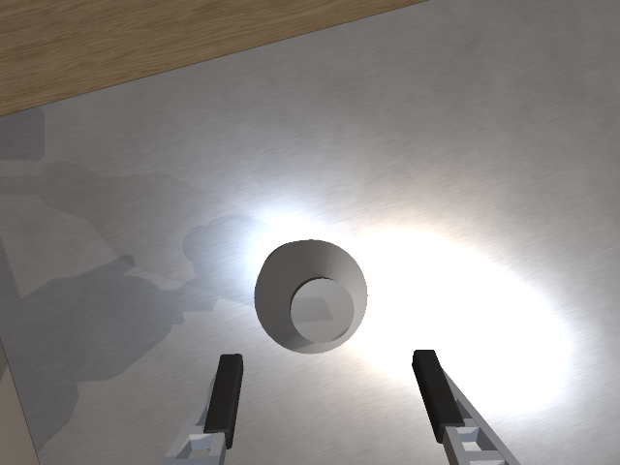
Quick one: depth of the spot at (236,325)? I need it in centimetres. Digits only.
38.9
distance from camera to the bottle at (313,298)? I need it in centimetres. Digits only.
20.6
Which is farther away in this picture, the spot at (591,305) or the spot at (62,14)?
spot at (62,14)
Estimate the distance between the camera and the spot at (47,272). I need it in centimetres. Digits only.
37.6
